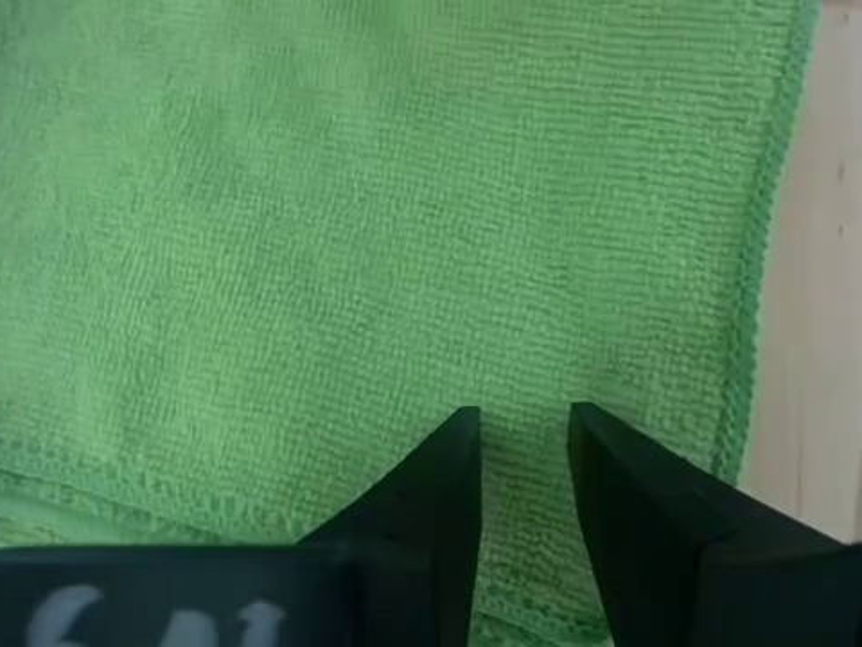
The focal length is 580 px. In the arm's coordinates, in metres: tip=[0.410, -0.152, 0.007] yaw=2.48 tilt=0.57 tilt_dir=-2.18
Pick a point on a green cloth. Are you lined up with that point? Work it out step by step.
Green cloth: at (286, 223)
Spot straight below the gripper: (521, 431)
Gap right in the picture ≈ -0.048 m
Gap up in the picture ≈ 0.044 m
Picture right, in the arm's axes = (cos(yaw), sin(yaw)) = (cos(2.48), sin(2.48)) = (-0.789, 0.614)
Picture up, in the arm's axes = (-sin(yaw), cos(yaw)) = (-0.614, -0.789)
Move = gap right × picture right + gap up × picture up = -0.048 × (-0.789, 0.614) + 0.044 × (-0.614, -0.789) = (0.011, -0.064) m
Goal = tip + move = (0.410, -0.152) + (0.011, -0.064) = (0.421, -0.216) m
Length of the move = √(0.011² + (-0.064)²) = 0.065 m
Lined up (within 0.02 m)? 0.065 ≥ 0.02, so no
